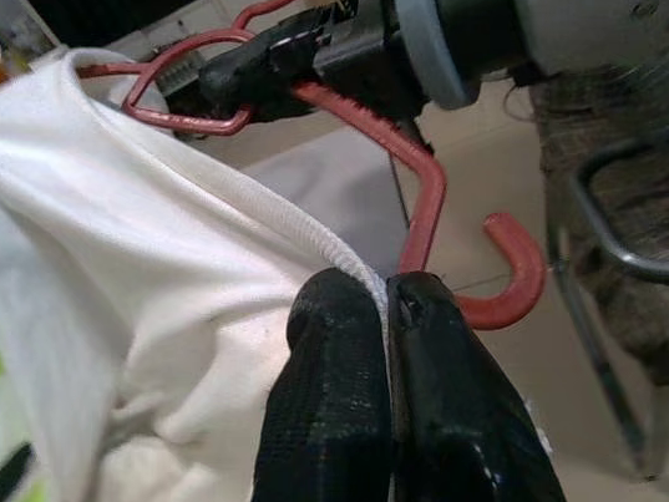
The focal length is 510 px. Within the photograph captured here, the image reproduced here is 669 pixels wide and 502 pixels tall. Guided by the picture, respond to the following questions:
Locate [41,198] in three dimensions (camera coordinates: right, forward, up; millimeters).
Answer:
(-97, 167, 17)

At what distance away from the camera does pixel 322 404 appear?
6.0 cm

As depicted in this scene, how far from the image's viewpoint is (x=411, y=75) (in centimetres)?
17.0

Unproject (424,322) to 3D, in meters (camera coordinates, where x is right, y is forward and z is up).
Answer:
(0.013, 0.074, -0.010)

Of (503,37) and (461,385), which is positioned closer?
(461,385)

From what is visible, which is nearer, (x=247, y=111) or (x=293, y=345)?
(x=293, y=345)

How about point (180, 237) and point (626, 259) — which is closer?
point (180, 237)

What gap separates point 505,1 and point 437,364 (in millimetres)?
126

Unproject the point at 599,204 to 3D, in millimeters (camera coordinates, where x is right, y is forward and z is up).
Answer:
(325, 617, 56)

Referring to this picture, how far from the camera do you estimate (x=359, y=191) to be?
348 millimetres

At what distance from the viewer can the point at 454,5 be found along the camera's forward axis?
153 mm

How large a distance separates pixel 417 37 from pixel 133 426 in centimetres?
18.4

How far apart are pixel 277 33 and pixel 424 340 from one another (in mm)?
165

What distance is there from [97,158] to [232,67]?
2.80 inches

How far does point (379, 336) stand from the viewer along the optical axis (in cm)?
7.4

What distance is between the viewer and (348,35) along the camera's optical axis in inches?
6.78

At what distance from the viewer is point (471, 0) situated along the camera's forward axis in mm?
151

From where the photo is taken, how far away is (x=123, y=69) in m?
0.22

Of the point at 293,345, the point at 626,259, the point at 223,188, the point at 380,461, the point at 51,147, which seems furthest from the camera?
the point at 626,259

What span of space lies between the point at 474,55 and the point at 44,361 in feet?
0.62

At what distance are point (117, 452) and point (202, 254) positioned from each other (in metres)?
0.13

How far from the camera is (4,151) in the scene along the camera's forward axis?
0.597ft

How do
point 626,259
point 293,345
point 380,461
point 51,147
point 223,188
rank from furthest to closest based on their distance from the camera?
point 626,259, point 51,147, point 223,188, point 293,345, point 380,461
